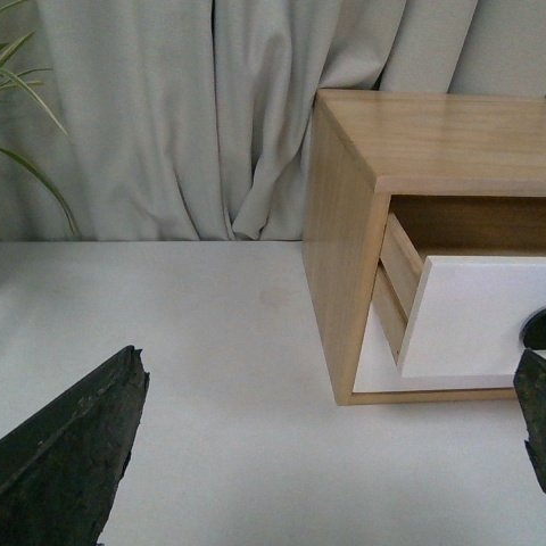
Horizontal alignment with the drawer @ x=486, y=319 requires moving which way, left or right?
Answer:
right
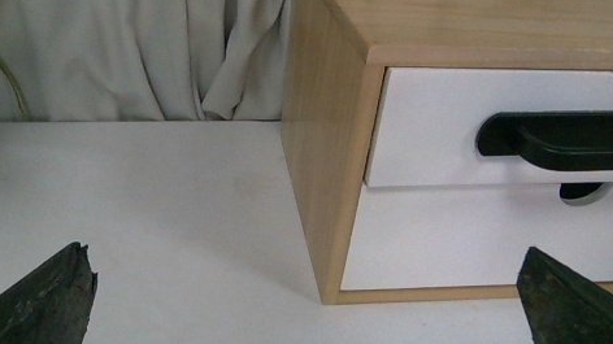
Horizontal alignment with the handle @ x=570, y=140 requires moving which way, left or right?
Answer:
right
